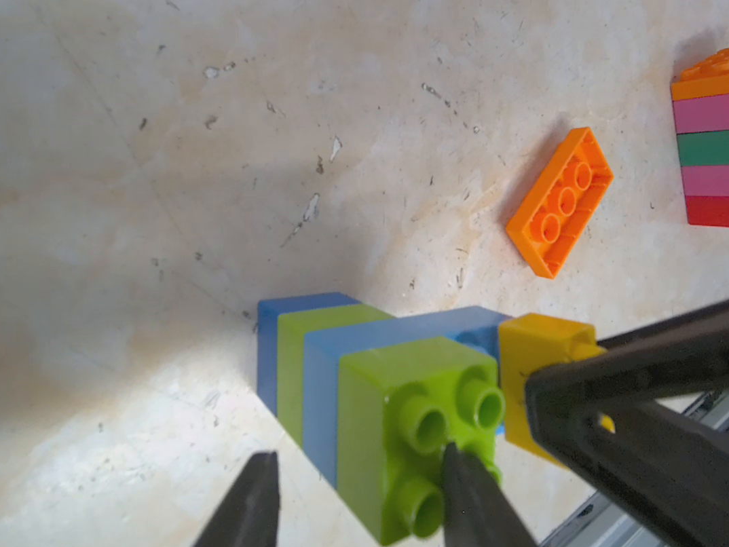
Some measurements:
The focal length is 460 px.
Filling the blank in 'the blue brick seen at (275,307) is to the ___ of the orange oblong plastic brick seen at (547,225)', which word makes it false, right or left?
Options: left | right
right
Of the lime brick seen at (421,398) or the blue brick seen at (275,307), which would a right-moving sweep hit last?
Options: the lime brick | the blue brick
the lime brick
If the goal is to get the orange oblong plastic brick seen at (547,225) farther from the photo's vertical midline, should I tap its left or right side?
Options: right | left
left
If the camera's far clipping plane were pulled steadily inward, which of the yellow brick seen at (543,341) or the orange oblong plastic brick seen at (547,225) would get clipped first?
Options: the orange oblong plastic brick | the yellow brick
the orange oblong plastic brick
